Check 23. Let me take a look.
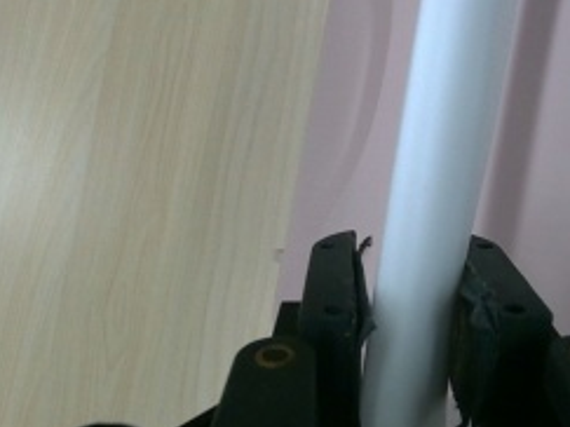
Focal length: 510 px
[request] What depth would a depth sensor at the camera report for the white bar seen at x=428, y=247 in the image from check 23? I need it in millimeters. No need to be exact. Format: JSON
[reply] {"answer_mm": 87}
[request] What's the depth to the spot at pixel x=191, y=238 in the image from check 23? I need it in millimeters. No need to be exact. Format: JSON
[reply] {"answer_mm": 363}
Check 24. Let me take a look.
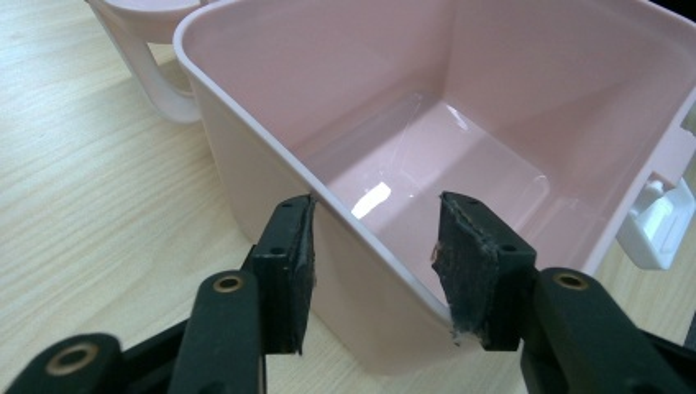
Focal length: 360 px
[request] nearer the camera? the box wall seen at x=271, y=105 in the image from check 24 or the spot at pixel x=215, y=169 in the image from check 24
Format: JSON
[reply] {"answer": "box wall seen at x=271, y=105 in the image from check 24"}
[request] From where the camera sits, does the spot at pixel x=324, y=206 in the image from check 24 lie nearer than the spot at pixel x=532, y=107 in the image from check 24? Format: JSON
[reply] {"answer": true}
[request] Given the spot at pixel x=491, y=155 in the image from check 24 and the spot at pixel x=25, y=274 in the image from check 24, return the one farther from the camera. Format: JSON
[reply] {"answer": "spot at pixel x=491, y=155 in the image from check 24"}
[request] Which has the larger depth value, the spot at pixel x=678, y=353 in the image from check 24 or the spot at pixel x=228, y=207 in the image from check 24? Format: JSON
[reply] {"answer": "spot at pixel x=228, y=207 in the image from check 24"}
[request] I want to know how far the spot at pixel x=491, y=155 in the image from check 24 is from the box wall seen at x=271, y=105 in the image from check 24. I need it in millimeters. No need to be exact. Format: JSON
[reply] {"answer_mm": 180}
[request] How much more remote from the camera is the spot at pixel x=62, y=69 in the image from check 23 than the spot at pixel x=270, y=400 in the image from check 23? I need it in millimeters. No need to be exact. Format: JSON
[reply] {"answer_mm": 334}
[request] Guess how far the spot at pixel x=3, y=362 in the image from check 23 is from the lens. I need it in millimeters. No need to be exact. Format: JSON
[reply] {"answer_mm": 408}
